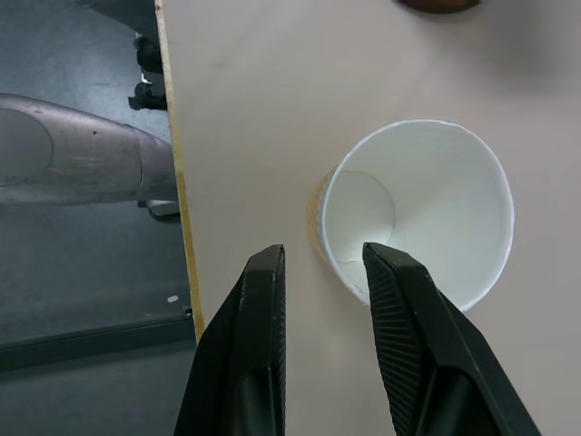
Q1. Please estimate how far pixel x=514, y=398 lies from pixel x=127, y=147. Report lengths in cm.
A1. 37.8 cm

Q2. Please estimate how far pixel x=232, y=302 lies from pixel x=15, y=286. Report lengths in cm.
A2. 98.8 cm

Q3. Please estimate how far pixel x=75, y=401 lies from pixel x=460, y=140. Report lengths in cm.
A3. 102.1 cm

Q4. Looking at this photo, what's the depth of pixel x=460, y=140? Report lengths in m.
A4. 0.137 m

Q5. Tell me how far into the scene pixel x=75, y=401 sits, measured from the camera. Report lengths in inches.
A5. 33.2 in

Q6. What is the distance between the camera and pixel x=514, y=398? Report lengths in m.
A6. 0.058 m

